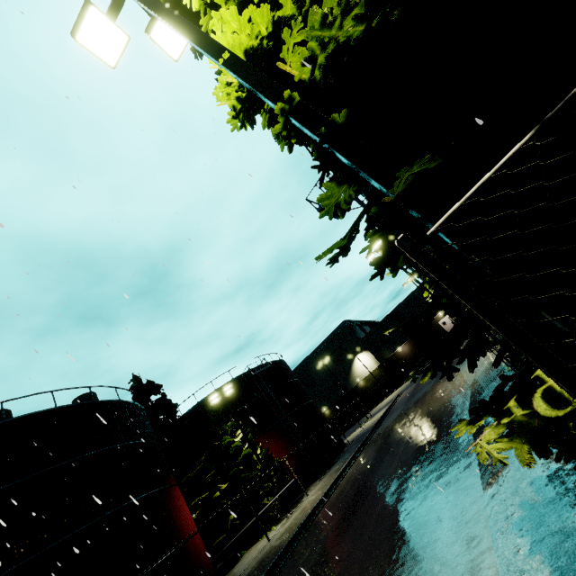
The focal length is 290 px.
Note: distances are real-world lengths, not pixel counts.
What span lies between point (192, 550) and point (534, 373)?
2132cm

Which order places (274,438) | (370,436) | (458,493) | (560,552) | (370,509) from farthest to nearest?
(274,438) → (370,436) → (370,509) → (458,493) → (560,552)

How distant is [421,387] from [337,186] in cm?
3182

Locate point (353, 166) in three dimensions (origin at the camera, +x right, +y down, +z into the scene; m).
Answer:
(0.56, -1.05, 2.47)

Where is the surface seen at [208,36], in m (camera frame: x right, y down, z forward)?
(-0.98, -3.09, 3.54)

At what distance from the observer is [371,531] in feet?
27.4

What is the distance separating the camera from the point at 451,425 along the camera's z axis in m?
11.5

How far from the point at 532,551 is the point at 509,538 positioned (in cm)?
54

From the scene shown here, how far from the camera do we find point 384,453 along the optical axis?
1585cm

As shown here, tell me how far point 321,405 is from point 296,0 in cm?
6378

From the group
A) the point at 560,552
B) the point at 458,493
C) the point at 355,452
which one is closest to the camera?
the point at 560,552

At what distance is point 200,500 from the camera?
22094 mm

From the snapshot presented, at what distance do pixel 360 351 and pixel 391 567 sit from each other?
2101 inches

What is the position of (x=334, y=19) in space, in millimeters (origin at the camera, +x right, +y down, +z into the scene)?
(363, -2104, 2256)

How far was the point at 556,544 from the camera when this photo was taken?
3660 millimetres

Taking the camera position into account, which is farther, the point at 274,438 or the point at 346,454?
the point at 274,438

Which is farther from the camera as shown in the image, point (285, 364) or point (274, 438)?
point (285, 364)

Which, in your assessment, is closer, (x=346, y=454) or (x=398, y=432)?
(x=398, y=432)

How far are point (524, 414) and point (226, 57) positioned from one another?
461 centimetres

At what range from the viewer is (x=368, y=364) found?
185 ft

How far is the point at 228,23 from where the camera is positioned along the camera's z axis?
159 inches

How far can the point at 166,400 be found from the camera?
26828 mm

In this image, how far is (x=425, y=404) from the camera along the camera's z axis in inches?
773
